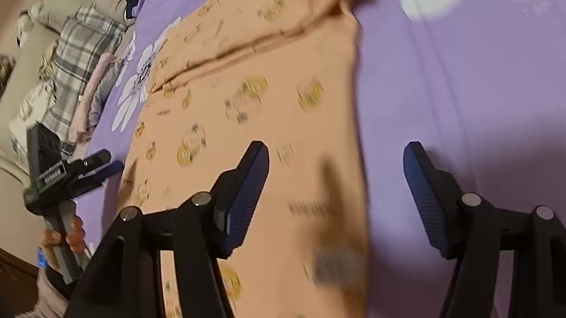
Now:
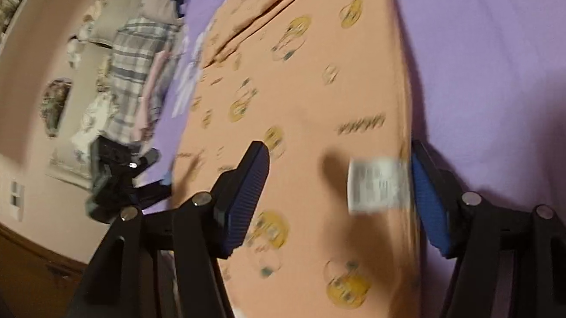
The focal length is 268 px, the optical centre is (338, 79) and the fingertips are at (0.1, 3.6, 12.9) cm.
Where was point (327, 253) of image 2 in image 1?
[281, 307]
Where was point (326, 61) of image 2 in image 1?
[282, 139]
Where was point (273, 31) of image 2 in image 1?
[227, 81]
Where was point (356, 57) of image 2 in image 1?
[312, 146]
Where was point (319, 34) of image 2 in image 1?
[276, 106]
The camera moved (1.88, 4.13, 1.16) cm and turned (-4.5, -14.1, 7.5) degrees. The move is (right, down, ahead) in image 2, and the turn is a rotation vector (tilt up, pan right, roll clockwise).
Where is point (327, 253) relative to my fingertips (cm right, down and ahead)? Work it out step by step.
Same point in image 1: (281, 307)
Lens distortion: too large to triangulate
Depth ≈ 11.6 cm
Right of the camera ≈ -0.6 cm
Down from the camera ≈ 8.9 cm
Offset = (right, down, depth) - fingertips = (-0.6, 8.9, 11.6) - (0.1, 3.6, 12.9) = (-0.7, 5.3, -1.3) cm
Would closing now pinch that exact spot? no
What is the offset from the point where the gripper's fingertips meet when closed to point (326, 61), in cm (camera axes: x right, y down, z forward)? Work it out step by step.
Same point in image 1: (282, 139)
Lens distortion: small
Without the rotation = (282, 139) rotated by (4.5, 14.1, -7.5) degrees = (356, 119)
Shift in y = 119 - 61 = 58 px
Pixels from centre = 119 - 79 = 40 px
Depth = (focal length * move down - pixels from centre * move ahead) / shift = (268 * 4.13 - 40 * 1.16) / 58 = (1106.84 - 46.4) / 58 = 1060.44 / 58 = 18.3 cm
Right of the camera = (x - centre x) * depth / focal length = (326 - 338) * 18.3 / 268 = -0.8 cm
Down from the camera = (y - centre y) * depth / focal length = (61 - 79) * 18.3 / 268 = -1.2 cm
Offset = (right, down, depth) - fingertips = (-0.8, -1.2, 18.3) - (0.1, 3.6, 12.9) = (-0.9, -4.8, 5.4) cm
Would closing now pinch that exact spot? no
